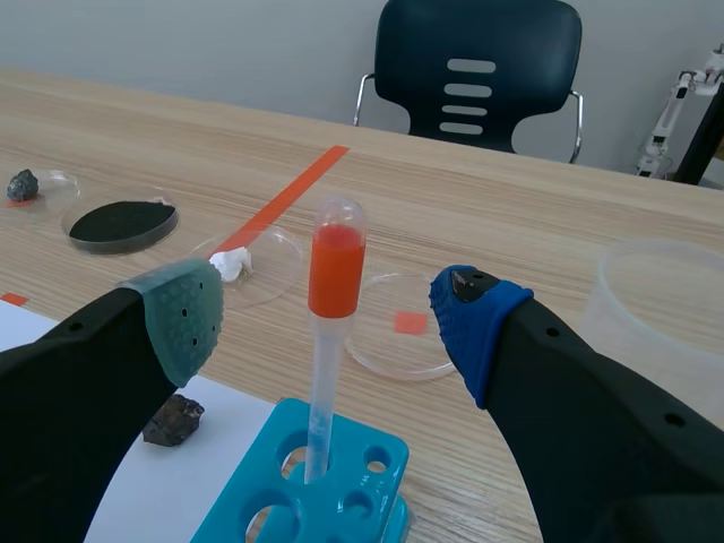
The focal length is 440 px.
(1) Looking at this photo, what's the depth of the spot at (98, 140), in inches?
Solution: 19.8 in.
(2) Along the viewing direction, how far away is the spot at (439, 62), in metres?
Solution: 1.006 m.
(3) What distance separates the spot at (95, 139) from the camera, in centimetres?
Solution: 50.5 cm.
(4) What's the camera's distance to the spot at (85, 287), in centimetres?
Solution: 31.2 cm.
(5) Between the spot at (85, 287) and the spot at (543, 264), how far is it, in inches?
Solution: 13.4 in.
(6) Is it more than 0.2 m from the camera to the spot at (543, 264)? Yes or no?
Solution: Yes.
